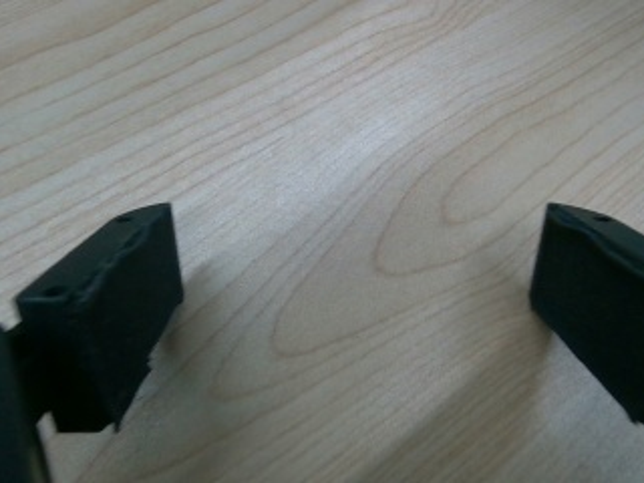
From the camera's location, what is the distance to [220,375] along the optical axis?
0.09m

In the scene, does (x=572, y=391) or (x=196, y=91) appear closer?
(x=572, y=391)

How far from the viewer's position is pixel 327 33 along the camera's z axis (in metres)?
0.13

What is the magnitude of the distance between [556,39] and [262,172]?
100 mm

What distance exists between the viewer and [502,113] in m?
0.12

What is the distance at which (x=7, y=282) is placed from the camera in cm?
10.2

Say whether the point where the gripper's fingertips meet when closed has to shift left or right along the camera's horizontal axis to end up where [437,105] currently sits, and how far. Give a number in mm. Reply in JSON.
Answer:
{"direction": "right", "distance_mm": 26}

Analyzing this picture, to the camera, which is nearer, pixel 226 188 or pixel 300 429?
pixel 300 429

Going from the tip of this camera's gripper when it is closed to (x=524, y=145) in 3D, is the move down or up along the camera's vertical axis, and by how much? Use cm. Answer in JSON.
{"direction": "up", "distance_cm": 2.1}

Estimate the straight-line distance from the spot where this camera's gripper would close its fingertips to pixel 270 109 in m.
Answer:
0.04

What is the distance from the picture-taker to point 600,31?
0.439ft

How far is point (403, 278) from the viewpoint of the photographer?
10.2cm

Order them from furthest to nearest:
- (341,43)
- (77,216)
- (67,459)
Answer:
(341,43) → (77,216) → (67,459)

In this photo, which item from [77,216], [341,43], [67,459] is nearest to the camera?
[67,459]

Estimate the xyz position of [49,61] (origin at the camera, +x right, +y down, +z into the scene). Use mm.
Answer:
(-80, -53, 129)

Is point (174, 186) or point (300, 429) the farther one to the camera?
point (174, 186)

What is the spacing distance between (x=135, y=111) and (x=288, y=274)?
0.213 feet

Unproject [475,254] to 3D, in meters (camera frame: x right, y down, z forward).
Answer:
(0.037, 0.003, 0.105)

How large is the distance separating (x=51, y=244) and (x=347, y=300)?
7.3 cm

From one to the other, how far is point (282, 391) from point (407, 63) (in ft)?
0.32

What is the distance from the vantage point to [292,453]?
87 mm

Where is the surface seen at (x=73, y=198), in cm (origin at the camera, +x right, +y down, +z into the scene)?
(-6.3, -1.1, 11.1)

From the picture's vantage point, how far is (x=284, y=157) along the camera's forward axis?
11.6cm

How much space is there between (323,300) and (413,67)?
0.08 metres

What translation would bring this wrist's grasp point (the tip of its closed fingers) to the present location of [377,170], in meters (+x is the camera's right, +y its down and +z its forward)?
(0.008, -0.014, 0.006)

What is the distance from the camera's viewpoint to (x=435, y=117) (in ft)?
0.40

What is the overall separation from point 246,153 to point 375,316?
54 mm
